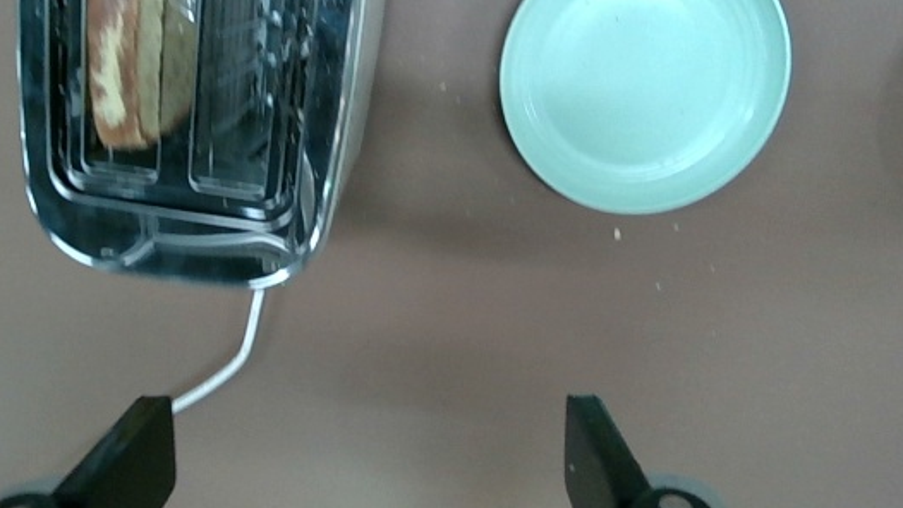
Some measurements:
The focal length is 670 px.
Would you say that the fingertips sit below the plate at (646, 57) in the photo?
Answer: yes
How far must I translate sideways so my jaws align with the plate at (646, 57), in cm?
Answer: right: 17.4
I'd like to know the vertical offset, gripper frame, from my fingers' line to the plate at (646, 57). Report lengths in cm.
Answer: up: 10.6
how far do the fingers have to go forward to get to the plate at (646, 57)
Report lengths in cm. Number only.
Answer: 31.7
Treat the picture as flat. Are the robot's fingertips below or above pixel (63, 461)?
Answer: above
